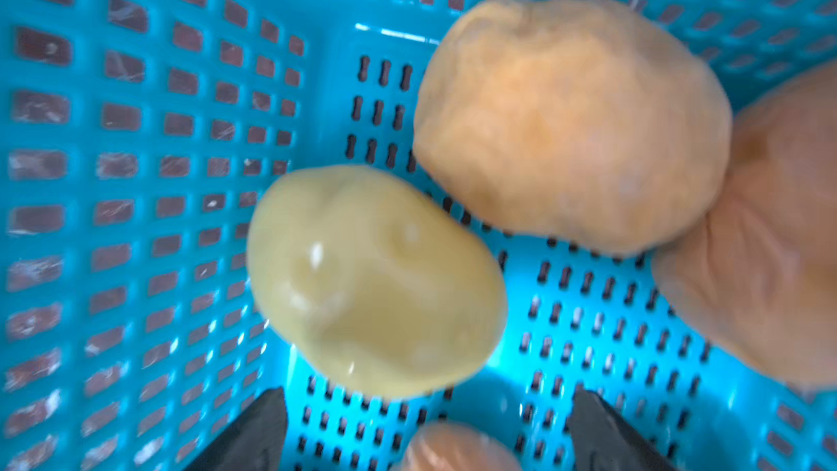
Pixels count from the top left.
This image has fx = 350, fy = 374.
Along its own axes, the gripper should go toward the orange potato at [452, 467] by 0.009 m to the right and 0.051 m down.
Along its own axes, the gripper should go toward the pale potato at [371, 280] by 0.017 m to the left and 0.024 m up.
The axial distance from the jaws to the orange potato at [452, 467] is 0.013 m.
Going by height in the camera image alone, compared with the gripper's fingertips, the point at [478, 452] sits lower.
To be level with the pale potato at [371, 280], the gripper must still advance 0.020 m.
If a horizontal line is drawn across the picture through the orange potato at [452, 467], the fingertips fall above it.
